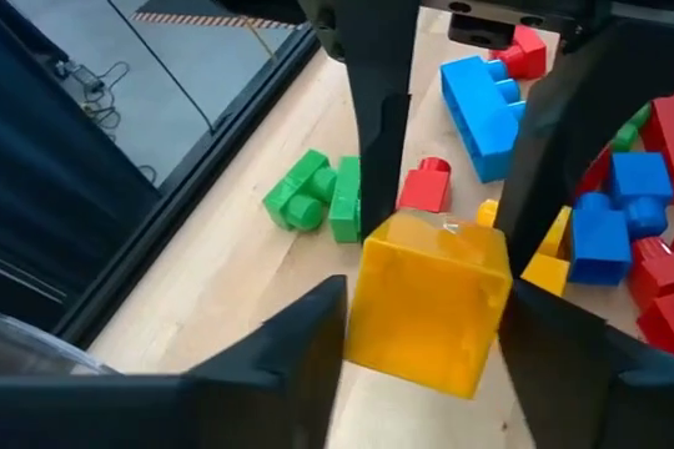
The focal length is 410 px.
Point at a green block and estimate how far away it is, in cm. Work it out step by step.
Position in the image: (293, 201)
Edge pixels: (278, 225), (330, 168)
Size in the image = sqrt((330 - 278)**2 + (225 - 168)**2) = 77 px
Physical size ~ 6.3 cm
Distance = focal length * physical size / size in the image = 410 * 6.3 / 77 = 33.5 cm
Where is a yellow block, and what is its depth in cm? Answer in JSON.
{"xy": [434, 273], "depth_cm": 8.8}
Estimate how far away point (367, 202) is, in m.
0.114
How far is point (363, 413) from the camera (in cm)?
24.6
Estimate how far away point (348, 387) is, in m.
0.257
